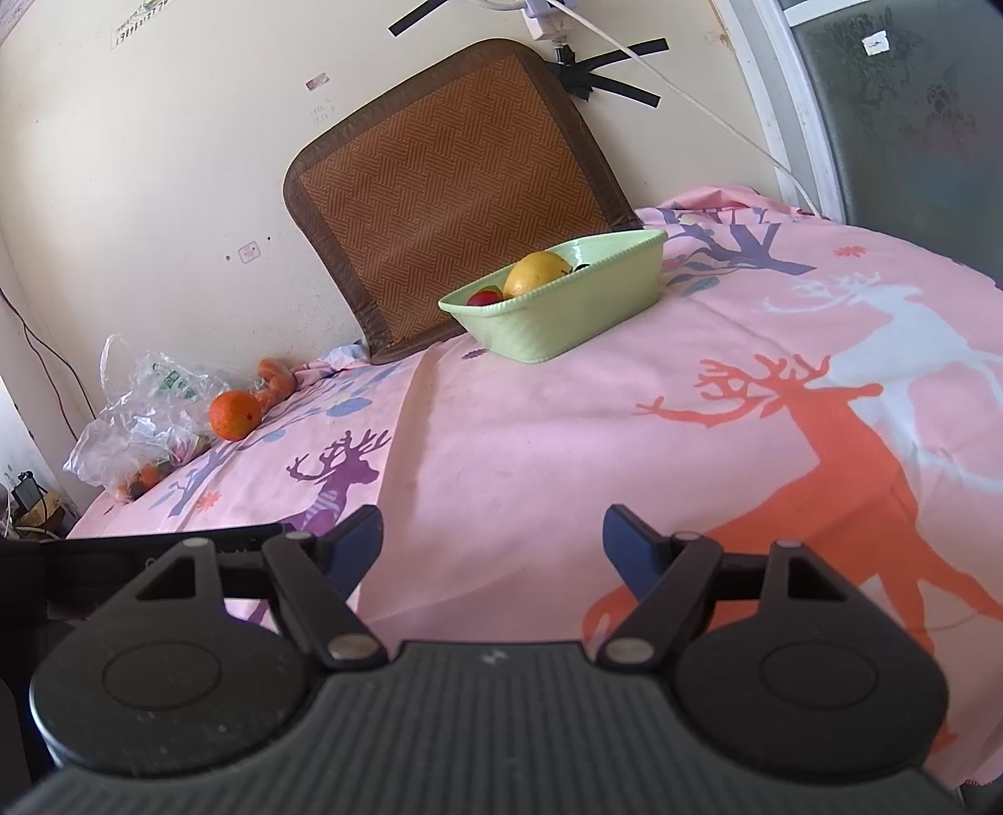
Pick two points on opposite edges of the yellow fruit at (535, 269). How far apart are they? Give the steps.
Physical size ≈ 5.2 cm
Edge pixels: (505, 283), (563, 258)
Size in pixels = √((563 − 505)² + (283 − 258)²) = 63 px
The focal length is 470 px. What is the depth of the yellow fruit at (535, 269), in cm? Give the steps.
Distance from the camera = focal length × physical size / size in pixels = 470 × 5.2 / 63 = 38.8 cm
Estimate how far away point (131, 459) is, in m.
0.52
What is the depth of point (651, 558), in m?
0.10
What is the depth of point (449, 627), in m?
0.16
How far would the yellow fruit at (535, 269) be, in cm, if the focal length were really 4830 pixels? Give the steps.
Distance from the camera = focal length × physical size / size in pixels = 4830 × 5.2 / 63 = 398.7 cm
